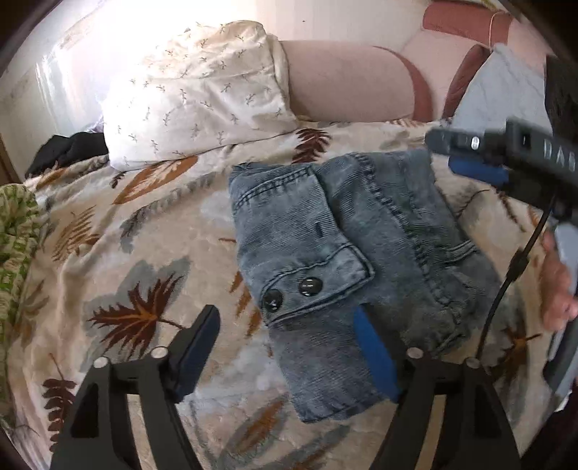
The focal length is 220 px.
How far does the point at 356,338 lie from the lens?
0.352 feet

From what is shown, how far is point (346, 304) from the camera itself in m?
0.119

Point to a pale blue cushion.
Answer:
(506, 90)

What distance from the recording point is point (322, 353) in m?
0.108

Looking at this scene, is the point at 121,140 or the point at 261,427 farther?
the point at 121,140

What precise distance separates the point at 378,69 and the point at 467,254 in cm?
50.5

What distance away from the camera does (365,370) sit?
96 millimetres

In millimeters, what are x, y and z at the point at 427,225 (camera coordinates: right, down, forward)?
(110, -18, 146)

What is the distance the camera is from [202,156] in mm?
340

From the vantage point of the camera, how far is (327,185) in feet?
0.527

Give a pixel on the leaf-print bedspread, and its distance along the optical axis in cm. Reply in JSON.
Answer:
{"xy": [119, 260], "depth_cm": 20.7}

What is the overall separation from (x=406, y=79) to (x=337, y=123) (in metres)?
0.262

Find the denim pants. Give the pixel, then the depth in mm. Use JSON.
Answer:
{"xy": [347, 253], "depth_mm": 128}

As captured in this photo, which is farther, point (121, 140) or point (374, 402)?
point (121, 140)

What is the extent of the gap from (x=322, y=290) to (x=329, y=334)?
25 mm

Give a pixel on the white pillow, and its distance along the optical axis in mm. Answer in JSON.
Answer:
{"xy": [195, 98], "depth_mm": 284}

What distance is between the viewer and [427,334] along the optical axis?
0.099 metres

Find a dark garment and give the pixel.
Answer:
(69,152)

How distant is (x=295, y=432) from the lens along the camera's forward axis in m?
0.110

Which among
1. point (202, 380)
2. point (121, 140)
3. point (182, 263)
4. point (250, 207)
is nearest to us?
point (202, 380)

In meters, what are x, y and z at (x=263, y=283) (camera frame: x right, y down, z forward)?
(-0.014, 0.022, 0.140)

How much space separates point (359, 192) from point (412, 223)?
46 mm
